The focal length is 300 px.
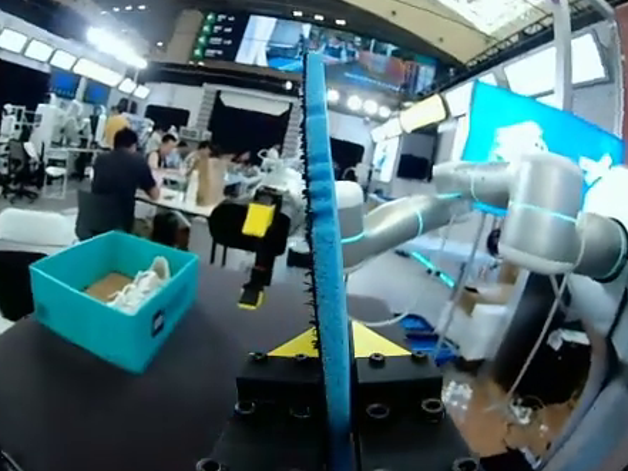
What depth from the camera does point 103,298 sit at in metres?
0.64

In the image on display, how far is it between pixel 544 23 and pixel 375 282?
4.87 meters

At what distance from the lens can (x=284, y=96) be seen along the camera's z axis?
631.2 cm

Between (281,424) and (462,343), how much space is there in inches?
89.38

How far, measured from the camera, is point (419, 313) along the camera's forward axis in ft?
9.80

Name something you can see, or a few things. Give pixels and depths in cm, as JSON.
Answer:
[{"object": "insole", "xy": [326, 273], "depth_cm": 7.4}]

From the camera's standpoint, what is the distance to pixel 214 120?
6385 millimetres

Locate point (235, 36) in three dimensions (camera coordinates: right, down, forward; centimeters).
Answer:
(-191.0, -449.0, 564.4)

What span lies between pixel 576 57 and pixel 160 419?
143.97 inches

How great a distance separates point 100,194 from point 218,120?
5.51 m

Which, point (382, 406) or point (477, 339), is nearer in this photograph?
point (382, 406)

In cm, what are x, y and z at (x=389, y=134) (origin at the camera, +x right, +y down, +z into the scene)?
(165.6, -222.9, 625.0)

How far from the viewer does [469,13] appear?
368.3 centimetres

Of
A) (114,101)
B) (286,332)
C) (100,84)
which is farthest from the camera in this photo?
(114,101)

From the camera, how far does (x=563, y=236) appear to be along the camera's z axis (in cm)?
32.4

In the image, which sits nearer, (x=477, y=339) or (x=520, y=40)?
(x=477, y=339)

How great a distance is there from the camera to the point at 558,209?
0.32m

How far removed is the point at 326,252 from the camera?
0.234ft
